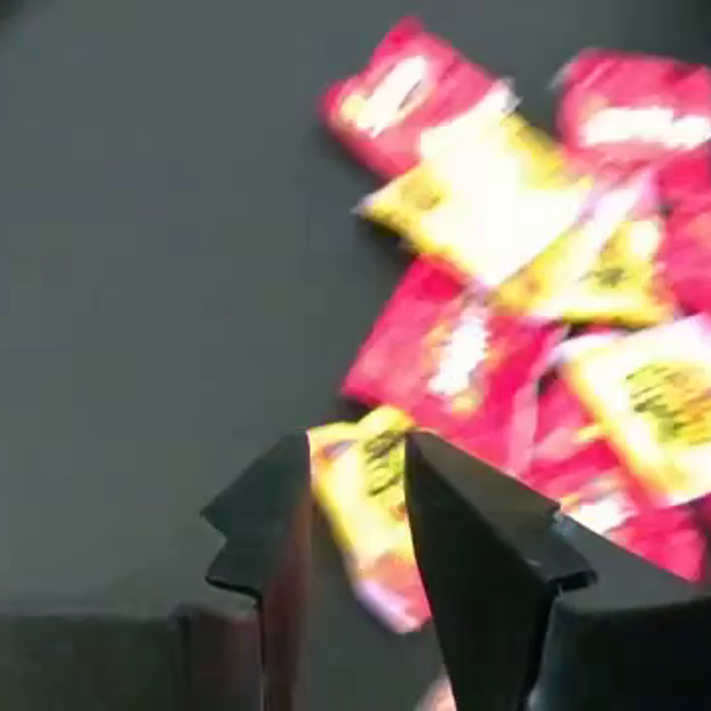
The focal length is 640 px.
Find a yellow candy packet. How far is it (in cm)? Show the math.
Location: (358, 451)
Edge pixels: (359, 423), (377, 616)
Span in pixels = √((377 - 359)² + (616 - 423)²) = 194 px
True span ≈ 6.9 cm
Distance from the camera = focal length × true span / span in pixels = 640 × 6.9 / 194 = 22.8 cm
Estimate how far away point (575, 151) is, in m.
0.318
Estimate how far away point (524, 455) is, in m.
0.255
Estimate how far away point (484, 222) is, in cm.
27.3
